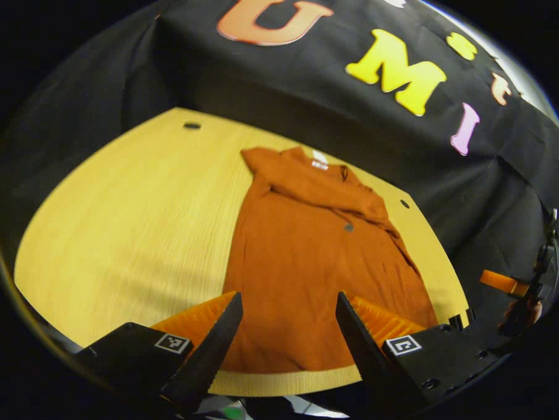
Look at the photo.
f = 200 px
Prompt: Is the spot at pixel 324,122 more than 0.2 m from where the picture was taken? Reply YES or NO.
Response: YES

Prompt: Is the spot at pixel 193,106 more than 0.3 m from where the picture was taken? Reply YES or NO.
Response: YES

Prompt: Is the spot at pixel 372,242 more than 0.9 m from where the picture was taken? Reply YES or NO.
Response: NO

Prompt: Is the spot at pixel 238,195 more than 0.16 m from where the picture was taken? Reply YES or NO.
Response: YES

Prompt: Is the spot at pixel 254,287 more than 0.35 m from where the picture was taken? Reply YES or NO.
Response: NO

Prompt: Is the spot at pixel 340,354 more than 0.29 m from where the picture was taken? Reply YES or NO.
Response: NO

